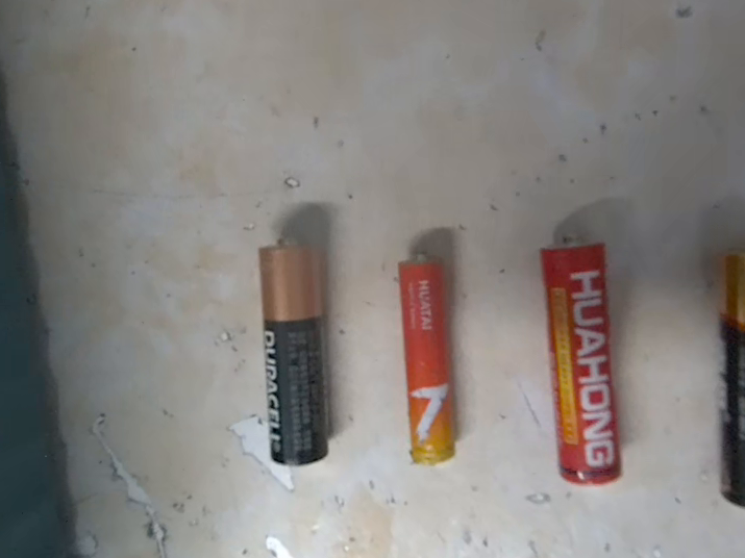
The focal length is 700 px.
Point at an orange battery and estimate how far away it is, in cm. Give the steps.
Pixel: (422, 278)
Endpoints: (420, 258), (435, 463)
Apparent size = sqrt((435 - 420)^2 + (463 - 258)^2) = 206 px
Physical size ≈ 4.3 cm
Distance = focal length * physical size / apparent size = 700 * 4.3 / 206 = 14.6 cm
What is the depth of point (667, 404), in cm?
15.4
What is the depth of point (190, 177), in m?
0.175
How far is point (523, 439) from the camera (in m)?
0.162
